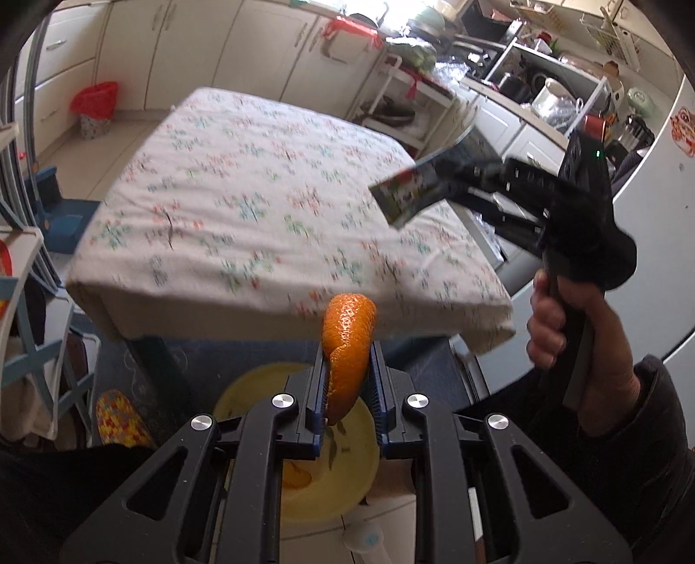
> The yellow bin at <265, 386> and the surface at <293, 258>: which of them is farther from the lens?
The yellow bin at <265, 386> is further.
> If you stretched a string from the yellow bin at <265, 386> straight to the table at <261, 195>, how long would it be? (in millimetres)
Roughly 239 mm in a straight line.
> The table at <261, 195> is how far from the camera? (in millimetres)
Maybe 252 mm.
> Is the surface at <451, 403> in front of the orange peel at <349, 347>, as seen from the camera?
no
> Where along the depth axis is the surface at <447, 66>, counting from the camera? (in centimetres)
Roughly 90.9 cm.
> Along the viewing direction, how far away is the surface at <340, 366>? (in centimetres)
Roughly 10.1 cm.
